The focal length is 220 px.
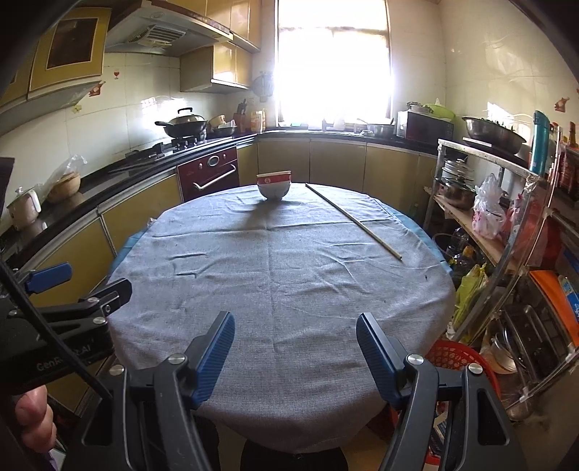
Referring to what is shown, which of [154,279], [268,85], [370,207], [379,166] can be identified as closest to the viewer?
[154,279]

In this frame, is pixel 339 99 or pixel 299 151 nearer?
pixel 299 151

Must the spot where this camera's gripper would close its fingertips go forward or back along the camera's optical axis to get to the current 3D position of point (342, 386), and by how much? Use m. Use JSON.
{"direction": "forward", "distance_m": 0.112}

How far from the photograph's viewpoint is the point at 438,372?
0.07 meters

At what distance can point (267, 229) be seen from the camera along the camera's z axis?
575 mm

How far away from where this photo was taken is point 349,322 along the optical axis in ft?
1.07

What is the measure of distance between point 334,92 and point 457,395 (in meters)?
2.36

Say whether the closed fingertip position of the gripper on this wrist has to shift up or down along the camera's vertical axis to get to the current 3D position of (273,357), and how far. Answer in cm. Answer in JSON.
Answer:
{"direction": "down", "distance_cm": 10.2}

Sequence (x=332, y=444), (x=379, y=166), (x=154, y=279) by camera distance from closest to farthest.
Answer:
(x=332, y=444)
(x=154, y=279)
(x=379, y=166)

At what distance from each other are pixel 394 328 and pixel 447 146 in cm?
95.9

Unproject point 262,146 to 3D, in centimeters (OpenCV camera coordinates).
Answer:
(-24.6, -86.8, 161.9)

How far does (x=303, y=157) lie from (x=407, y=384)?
1.73 metres

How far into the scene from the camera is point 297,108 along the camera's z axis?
74.77 inches

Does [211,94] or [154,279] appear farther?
[211,94]

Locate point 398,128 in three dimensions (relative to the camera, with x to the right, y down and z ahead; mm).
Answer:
(923, -1115, 1576)

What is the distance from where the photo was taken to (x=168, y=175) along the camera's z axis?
30.65 inches

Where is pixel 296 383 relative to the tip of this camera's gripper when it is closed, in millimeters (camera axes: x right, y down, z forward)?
(2, 125, 118)

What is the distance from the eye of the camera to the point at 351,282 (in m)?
0.40

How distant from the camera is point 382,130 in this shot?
5.187 feet

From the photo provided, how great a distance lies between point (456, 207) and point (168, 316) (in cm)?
114.3

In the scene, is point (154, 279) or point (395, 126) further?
point (395, 126)

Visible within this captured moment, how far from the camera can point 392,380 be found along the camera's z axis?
67 millimetres

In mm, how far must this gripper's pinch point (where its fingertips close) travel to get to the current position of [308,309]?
230

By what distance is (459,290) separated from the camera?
0.70 m

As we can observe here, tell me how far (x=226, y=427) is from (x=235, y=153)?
4.646 feet

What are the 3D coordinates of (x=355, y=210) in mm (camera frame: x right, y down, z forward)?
(198, -142, 679)

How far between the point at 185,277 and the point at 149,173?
0.55 metres
